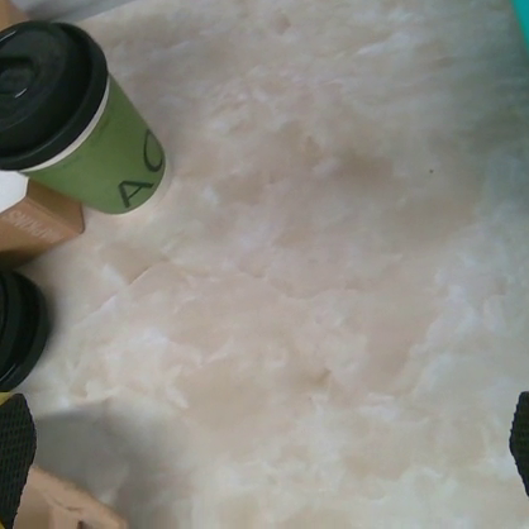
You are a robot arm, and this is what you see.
the coffee cup near (70, 112) L/R of the jaws = Left
wrist frame vert delta from the gripper axis to the coffee cup near (70, 112) = Up 2 centimetres
forward distance from the fingertips along the approach axis to the coffee cup near (70, 112) = 18 centimetres
